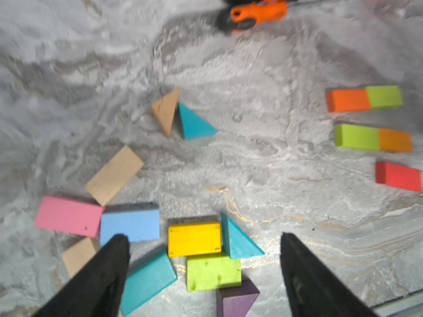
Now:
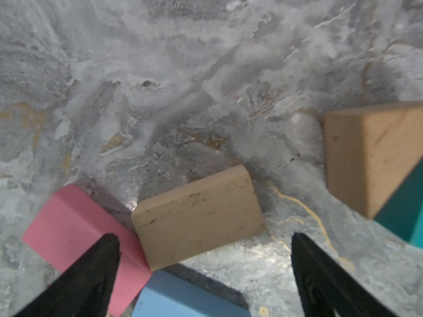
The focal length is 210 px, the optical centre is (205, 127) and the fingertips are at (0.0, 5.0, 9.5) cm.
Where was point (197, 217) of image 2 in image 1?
[113, 172]
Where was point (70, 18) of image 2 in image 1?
[26, 123]
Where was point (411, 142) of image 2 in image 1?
[169, 106]
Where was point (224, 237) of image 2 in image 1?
[127, 175]
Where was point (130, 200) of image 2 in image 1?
[83, 187]
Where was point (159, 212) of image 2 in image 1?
[97, 179]
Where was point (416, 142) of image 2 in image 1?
[171, 105]
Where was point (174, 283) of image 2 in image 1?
[117, 210]
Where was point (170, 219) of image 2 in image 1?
[102, 179]
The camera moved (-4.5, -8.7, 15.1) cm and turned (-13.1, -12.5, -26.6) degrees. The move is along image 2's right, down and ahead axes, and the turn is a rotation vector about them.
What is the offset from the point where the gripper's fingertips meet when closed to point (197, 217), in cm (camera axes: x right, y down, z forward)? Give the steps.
Same point in image 1: (113, 172)
Lens distortion: small
With the camera's turn undone = (113, 172) rotated by (13.1, 12.5, 26.6) degrees = (164, 91)
Disparity in y = 91 - 217 = -126 px
Pixels from centre = 91 - 127 = -36 px
Depth = (focal length * move down - pixels from centre * move ahead) / disparity = (210 * (-8.7) - (-36) * 15.1) / (-126) = (-1827 - (-543.6)) / (-126) = -1283.4 / (-126) = 10.2 cm
Right of the camera ≈ -0.4 cm
Down from the camera ≈ 4.1 cm
Offset = (right, down, depth) - fingertips = (-0.4, 4.1, 10.2) - (0.0, 5.0, 9.5) = (-0.4, -0.9, 0.7) cm
Between the fingers? maybe
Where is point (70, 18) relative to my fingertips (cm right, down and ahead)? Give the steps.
Same point in image 1: (26, 123)
Lens distortion: small
With the camera's turn undone = (26, 123) rotated by (13.1, 12.5, 26.6) degrees = (112, 14)
Disparity in x = 112 - 70 = 42 px
Pixels from centre = 112 - 205 = -93 px
Depth = (focal length * move right - pixels from centre * move ahead) / disparity = (210 * (-4.5) - (-93) * 15.1) / 42 = (-945 - (-1404.3)) / 42 = 459.3 / 42 = 10.9 cm
Right of the camera ≈ -7.1 cm
Down from the camera ≈ -5.2 cm
Offset = (right, down, depth) - fingertips = (-7.1, -5.2, 10.9) - (0.0, 5.0, 9.5) = (-7.1, -10.2, 1.4) cm
Between the fingers? no
